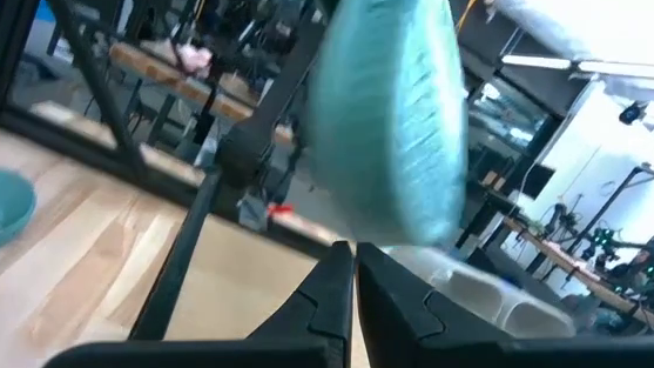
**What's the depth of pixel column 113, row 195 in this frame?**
0.56 meters

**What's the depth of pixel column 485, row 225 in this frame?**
4.49 meters

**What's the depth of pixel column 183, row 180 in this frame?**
0.69 meters

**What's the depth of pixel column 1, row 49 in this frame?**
0.52 meters

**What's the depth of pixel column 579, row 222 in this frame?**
4.03 meters

